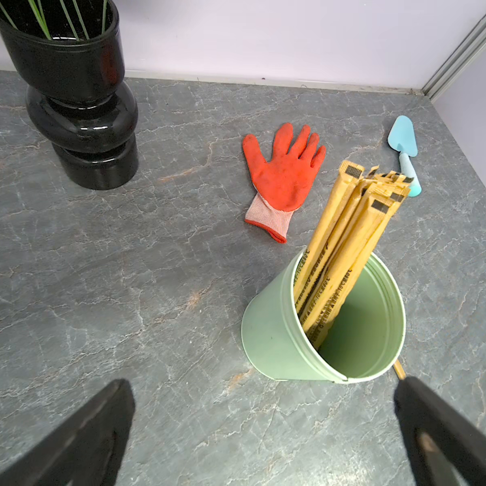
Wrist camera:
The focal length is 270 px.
| jaw tip to the cup at (281, 332) distance (metres) | 0.12 |
